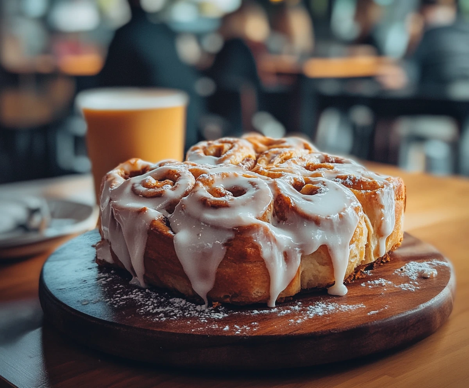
Operator: From where this photo was taken, how far away is the cinnamon roll located at (x=249, y=219), in cm?
Robot: Around 54.1 cm.
Operator: What length does the round wooden serving board located at (x=247, y=328) have, in cm?
Robot: Around 27.6 cm.
Operator: how long is the cinnamon roll located at (x=249, y=219) actually, not in the image
In cm, please.
Robot: Around 21.7 cm.
